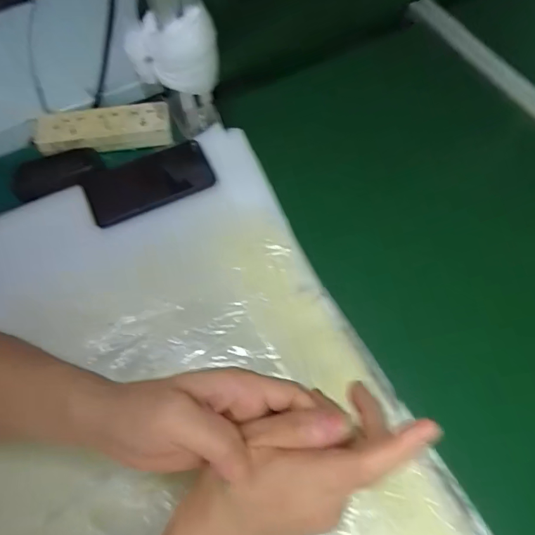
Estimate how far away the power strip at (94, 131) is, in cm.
57.3
